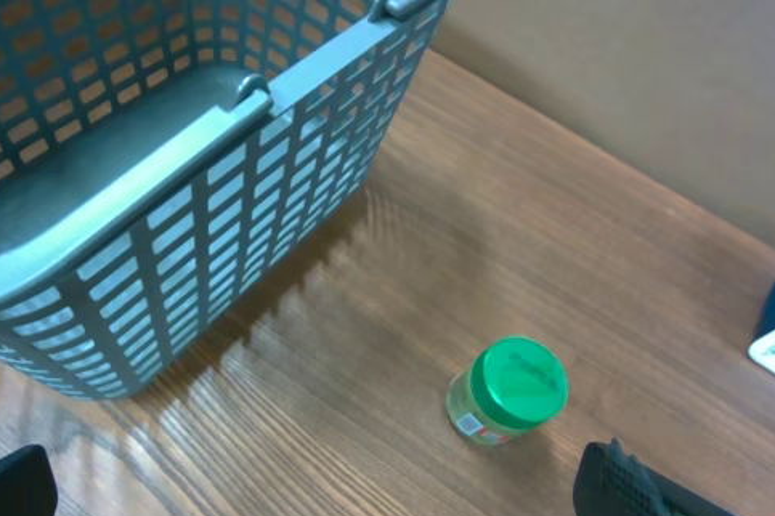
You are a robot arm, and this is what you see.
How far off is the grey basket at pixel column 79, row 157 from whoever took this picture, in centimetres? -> About 50.6 cm
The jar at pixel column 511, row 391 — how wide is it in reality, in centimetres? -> About 6.4 cm
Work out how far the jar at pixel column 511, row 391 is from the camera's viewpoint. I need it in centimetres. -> About 37.5 cm
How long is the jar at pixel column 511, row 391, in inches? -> About 3.9 in
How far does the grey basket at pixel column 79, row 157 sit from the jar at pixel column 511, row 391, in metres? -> About 0.444 m
